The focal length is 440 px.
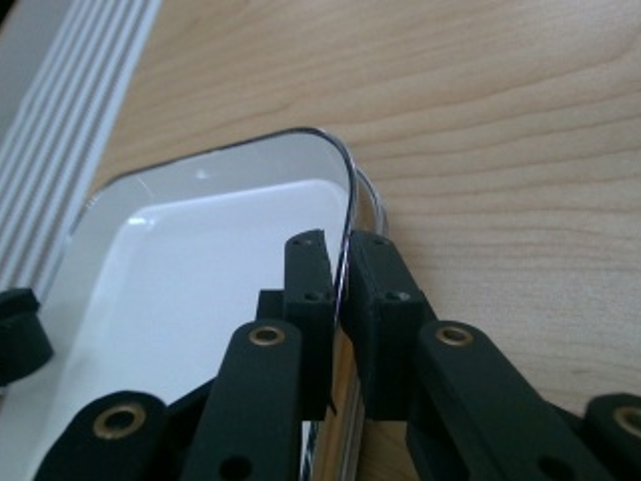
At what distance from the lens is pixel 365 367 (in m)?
0.079

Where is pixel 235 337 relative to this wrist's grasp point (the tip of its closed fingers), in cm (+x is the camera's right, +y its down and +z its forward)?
(-1.7, 0.9, -4.5)

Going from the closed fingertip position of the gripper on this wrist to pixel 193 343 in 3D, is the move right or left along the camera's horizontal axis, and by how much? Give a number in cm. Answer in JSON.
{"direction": "left", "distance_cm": 5.1}

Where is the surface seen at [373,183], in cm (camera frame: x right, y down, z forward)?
(2.0, -2.1, 16.4)

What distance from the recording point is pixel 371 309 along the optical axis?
75 mm

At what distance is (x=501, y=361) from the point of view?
6.4cm

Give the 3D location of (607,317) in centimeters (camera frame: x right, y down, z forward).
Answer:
(7.3, 2.0, 11.3)

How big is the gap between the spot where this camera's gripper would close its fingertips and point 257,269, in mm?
56

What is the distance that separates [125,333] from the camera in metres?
0.178

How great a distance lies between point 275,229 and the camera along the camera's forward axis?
0.534 ft

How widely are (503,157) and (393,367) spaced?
96 millimetres

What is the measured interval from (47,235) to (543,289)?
267 mm

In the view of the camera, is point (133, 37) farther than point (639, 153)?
Yes

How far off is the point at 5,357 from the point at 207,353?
0.076 m

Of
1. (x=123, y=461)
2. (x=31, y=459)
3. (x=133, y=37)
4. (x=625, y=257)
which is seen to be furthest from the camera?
(x=133, y=37)

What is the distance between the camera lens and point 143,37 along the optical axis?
1.015 feet

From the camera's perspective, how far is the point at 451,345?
68 millimetres

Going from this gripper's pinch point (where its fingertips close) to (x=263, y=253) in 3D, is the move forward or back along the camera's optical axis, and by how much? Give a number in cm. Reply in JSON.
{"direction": "forward", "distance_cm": 5.0}

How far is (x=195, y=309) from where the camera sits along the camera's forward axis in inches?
6.60

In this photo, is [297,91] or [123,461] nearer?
[123,461]

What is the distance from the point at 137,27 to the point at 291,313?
331 mm

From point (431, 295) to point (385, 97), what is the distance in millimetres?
86

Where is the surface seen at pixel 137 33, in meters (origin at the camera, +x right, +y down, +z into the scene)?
(-0.137, -0.155, 0.318)

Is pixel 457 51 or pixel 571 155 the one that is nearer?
pixel 571 155

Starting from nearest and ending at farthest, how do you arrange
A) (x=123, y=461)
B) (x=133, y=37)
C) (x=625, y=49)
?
(x=123, y=461) → (x=625, y=49) → (x=133, y=37)

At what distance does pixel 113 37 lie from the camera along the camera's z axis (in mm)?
337

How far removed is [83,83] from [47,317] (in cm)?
22.0
